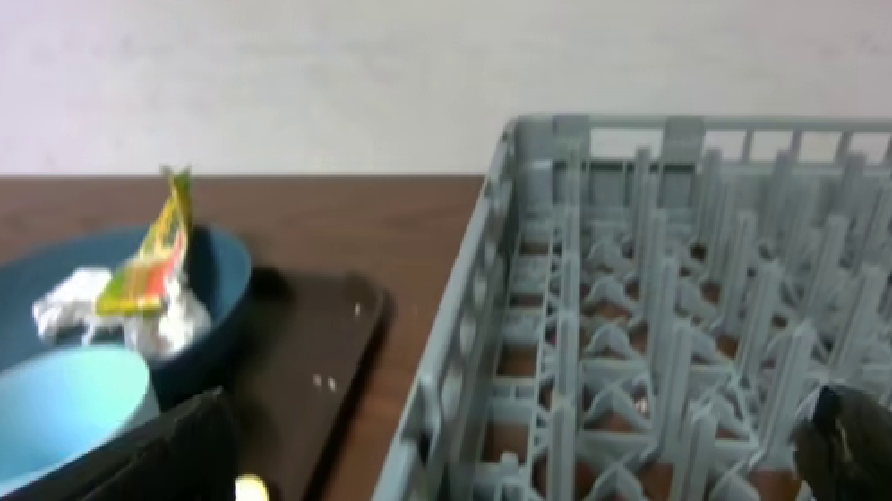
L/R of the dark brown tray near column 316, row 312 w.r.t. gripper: left
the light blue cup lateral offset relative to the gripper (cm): 20.9 to the left
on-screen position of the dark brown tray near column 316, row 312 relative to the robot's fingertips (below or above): above
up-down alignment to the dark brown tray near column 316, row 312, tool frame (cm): 16.5 down
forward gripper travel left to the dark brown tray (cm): 29.1
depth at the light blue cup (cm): 26.8
